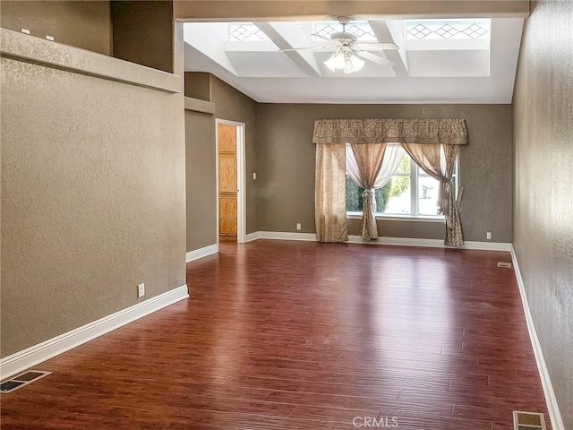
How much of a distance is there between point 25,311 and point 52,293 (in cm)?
31

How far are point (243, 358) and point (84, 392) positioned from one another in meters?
1.17

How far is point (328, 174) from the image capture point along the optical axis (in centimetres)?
1132

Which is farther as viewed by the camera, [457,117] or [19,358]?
[457,117]

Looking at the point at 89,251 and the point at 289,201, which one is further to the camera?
the point at 289,201

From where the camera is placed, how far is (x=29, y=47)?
14.3 ft

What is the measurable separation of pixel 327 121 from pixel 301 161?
0.89 m

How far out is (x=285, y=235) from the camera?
11812mm

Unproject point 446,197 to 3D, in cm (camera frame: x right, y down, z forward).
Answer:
(265, -29, 1056)

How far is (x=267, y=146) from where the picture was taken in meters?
11.8

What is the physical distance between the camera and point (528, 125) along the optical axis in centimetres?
565

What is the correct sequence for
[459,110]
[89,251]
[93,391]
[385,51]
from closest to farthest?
[93,391] → [89,251] → [385,51] → [459,110]

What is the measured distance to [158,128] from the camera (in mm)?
6176

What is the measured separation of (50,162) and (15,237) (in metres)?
0.65

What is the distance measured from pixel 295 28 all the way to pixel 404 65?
1.72 metres

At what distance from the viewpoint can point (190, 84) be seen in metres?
9.76

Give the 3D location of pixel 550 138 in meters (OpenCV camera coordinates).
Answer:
(1.54, -0.45, 3.71)

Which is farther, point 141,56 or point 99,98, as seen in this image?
point 141,56

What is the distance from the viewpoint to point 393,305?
635 centimetres

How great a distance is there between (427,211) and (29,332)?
777 cm

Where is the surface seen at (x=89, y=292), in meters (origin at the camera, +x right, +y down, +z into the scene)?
(-1.60, 0.63, 5.20)

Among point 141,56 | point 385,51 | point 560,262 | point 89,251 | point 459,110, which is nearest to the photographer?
point 560,262

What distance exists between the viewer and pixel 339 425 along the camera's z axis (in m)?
3.46
